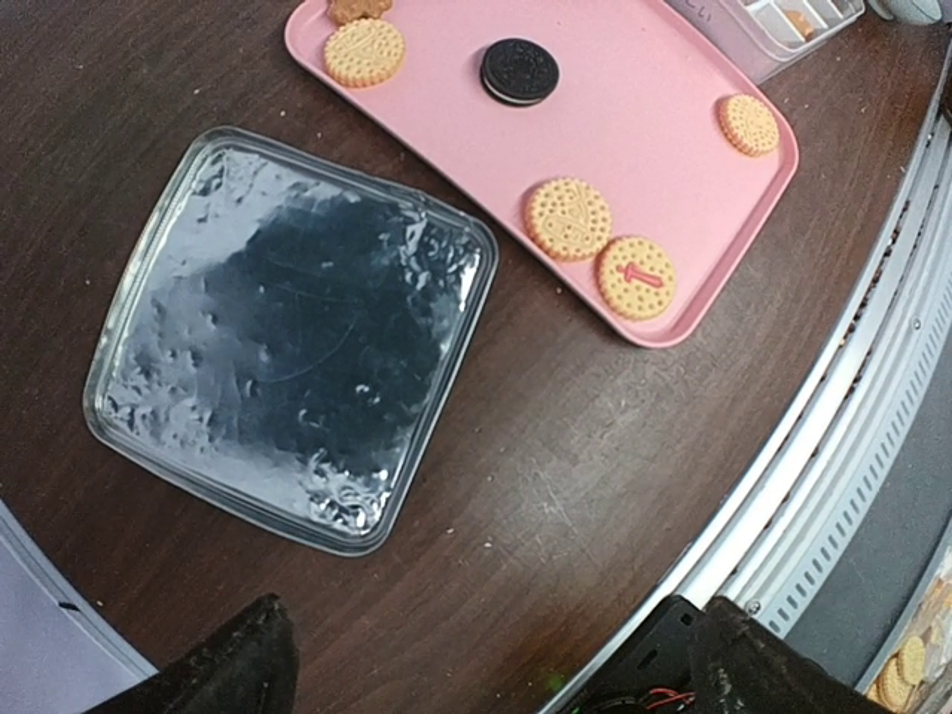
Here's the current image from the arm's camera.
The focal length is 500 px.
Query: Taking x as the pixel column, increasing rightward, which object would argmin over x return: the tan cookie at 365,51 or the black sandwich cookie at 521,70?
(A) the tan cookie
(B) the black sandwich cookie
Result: A
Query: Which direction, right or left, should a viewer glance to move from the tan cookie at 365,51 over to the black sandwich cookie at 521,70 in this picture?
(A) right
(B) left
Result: A
